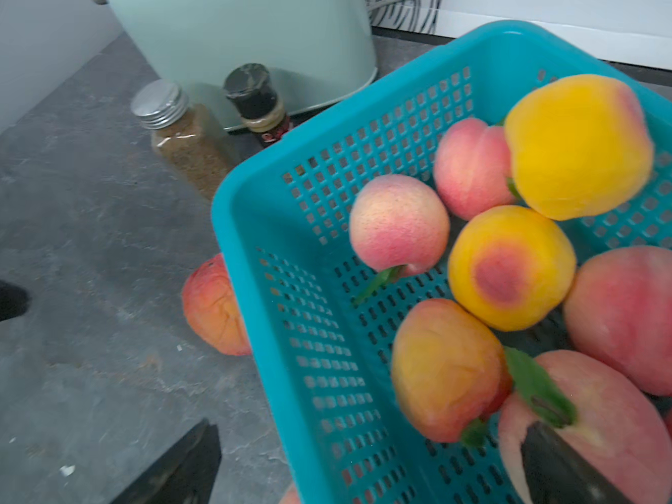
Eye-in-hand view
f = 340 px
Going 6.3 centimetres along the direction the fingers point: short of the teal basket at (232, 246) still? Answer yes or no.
Yes.
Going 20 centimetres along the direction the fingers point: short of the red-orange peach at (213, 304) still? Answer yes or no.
No.
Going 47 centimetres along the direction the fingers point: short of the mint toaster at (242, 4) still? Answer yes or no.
No.
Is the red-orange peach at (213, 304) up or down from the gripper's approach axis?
Down.
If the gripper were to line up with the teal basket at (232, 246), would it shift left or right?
Left.
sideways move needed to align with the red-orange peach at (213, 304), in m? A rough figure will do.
0.11 metres to the left.
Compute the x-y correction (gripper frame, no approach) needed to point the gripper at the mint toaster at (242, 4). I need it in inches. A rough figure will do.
4 inches to the left / 4 inches up.
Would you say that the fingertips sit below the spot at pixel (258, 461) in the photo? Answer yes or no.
No.
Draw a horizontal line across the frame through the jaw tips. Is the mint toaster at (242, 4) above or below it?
Above.
